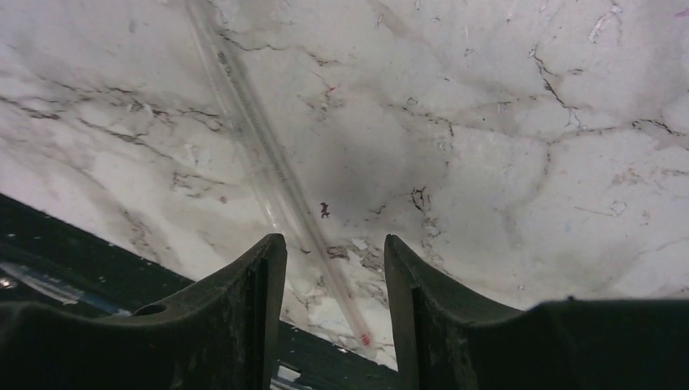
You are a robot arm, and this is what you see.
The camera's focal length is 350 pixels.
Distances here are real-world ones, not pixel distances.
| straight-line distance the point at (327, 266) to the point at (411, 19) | 5 inches |
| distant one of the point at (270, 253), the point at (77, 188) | the point at (77, 188) |
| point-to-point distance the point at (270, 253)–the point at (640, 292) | 7 inches |
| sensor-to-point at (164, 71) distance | 6 inches |
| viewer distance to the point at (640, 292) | 7 inches |
